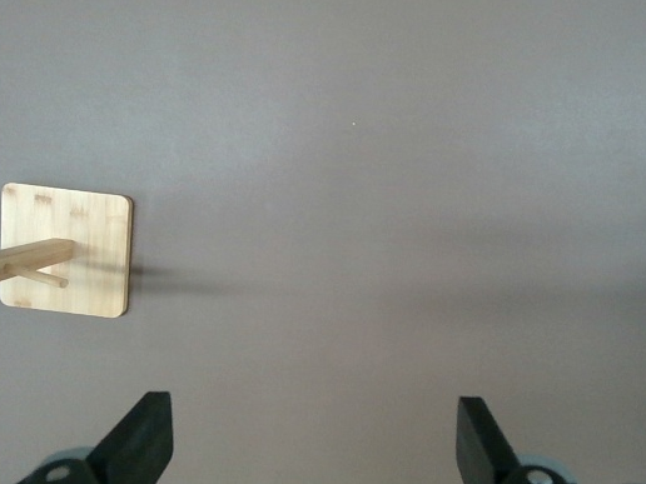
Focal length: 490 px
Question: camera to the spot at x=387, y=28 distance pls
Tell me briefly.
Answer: Estimated at 591 mm.

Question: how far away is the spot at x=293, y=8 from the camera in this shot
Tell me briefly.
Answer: Approximately 591 mm.

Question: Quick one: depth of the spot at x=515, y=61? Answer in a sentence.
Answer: It's roughly 591 mm from the lens.

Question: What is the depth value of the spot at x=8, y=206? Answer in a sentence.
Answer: I'd estimate 626 mm.

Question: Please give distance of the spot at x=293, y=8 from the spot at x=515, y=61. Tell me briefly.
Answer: About 282 mm.

